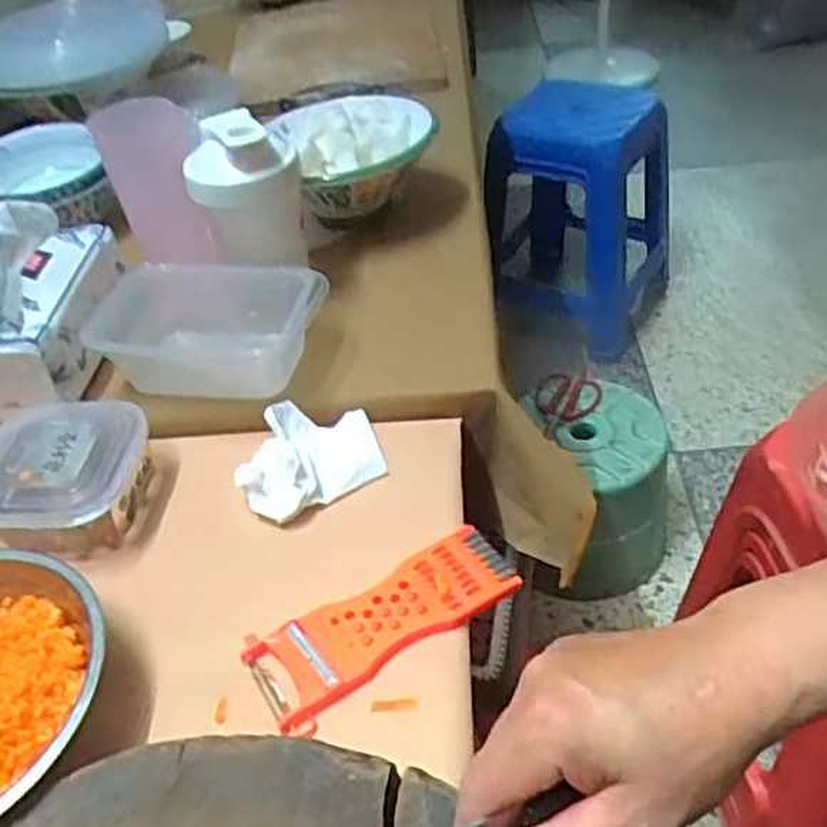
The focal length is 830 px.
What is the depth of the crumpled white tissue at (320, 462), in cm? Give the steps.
Edges: (235, 484), (371, 426)
Actual span: about 10.6 cm
Span in the image = sqrt((371 - 235)^2 + (484 - 426)^2) = 148 px
Distance = focal length * actual span / span in the image = 830 * 10.6 / 148 = 59.4 cm
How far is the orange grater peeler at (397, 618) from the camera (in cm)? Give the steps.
Edges: (264, 695), (509, 563)
Actual span: about 16.9 cm
Span in the image = sqrt((509 - 264)^2 + (695 - 563)^2) = 278 px
Distance = focal length * actual span / span in the image = 830 * 16.9 / 278 = 50.5 cm
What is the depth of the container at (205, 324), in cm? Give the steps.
Edges: (80, 332), (305, 338)
Actual span: about 17.9 cm
Span in the image = sqrt((305 - 80)^2 + (338 - 332)^2) = 225 px
Distance = focal length * actual span / span in the image = 830 * 17.9 / 225 = 66.0 cm
